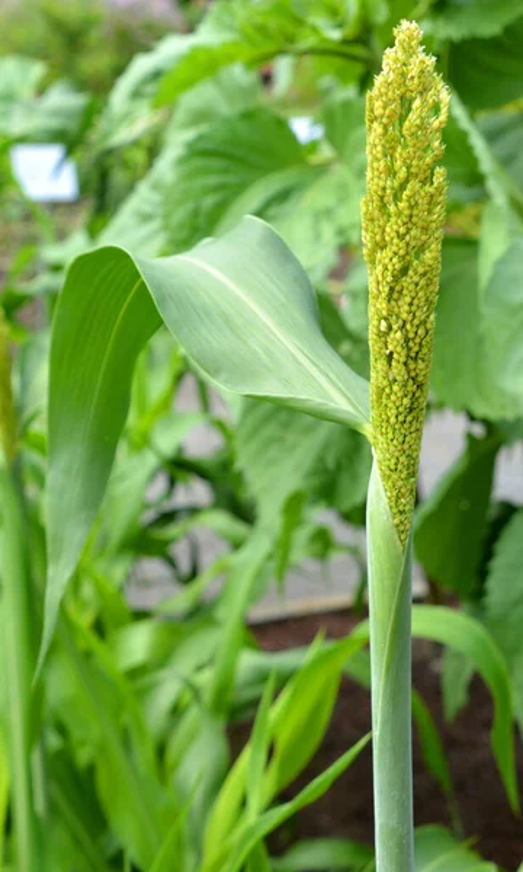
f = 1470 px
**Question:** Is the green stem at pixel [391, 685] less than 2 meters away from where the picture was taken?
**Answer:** yes

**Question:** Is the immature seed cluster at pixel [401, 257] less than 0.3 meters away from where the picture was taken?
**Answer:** no

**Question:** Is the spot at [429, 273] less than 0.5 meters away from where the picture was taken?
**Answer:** no

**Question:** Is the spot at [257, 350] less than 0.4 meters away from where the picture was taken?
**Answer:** no

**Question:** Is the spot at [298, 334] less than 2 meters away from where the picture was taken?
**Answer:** yes

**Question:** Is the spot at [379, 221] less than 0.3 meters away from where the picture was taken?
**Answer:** no

